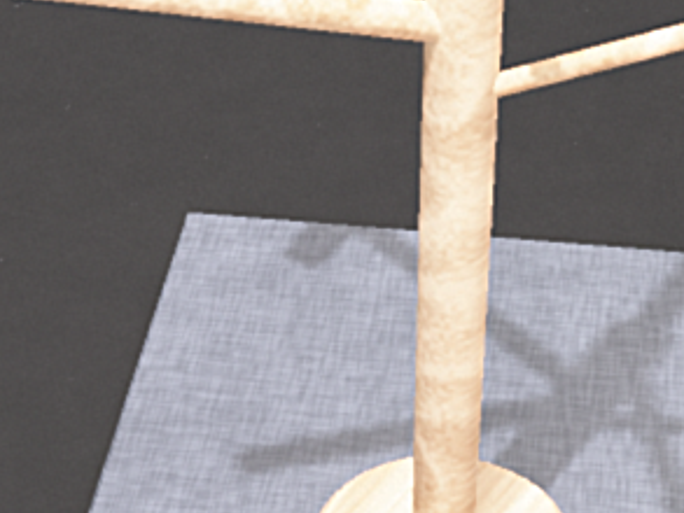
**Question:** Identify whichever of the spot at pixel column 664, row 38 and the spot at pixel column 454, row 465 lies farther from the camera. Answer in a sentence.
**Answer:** That would be the spot at pixel column 454, row 465.

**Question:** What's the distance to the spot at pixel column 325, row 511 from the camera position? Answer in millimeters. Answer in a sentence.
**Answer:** It's roughly 834 millimetres from the lens.

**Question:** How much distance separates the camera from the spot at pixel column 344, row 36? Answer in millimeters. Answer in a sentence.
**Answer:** I'd estimate 2871 millimetres.

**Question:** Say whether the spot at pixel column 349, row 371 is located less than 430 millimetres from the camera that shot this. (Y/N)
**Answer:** N

